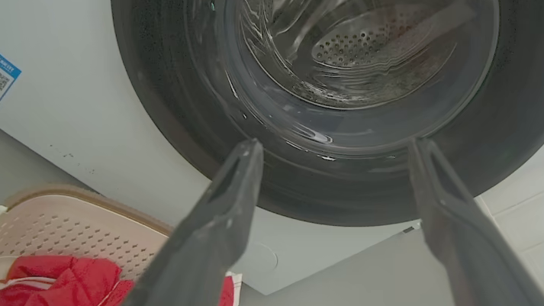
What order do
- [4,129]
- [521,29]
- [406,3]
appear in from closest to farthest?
[521,29]
[406,3]
[4,129]

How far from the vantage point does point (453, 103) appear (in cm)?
41.9

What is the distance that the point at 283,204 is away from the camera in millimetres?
513

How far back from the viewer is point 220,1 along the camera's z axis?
0.421 meters

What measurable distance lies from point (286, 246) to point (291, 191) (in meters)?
0.183

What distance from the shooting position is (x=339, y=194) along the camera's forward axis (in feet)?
1.633

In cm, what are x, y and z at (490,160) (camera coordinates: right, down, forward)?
(26.2, 1.1, 41.5)

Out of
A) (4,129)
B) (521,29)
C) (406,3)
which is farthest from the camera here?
(4,129)

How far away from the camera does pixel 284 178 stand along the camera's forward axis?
0.497m

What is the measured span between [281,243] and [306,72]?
302mm

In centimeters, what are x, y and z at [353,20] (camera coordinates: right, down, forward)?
(10.0, -16.5, 44.5)

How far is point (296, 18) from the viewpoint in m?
0.458

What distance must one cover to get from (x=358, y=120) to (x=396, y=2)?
169 mm

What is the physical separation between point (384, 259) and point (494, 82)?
3.077 feet

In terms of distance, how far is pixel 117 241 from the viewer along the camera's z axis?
1.782 feet

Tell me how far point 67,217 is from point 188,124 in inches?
7.22

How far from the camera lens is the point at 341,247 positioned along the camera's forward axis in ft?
2.085

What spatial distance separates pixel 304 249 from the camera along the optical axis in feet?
2.137

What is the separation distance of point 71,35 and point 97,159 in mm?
188

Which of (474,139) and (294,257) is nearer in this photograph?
(474,139)

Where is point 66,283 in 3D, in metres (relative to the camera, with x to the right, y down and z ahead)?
(-0.243, 0.156, 0.505)

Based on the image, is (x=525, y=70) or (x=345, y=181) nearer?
(x=525, y=70)

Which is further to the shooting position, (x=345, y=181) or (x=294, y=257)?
(x=294, y=257)
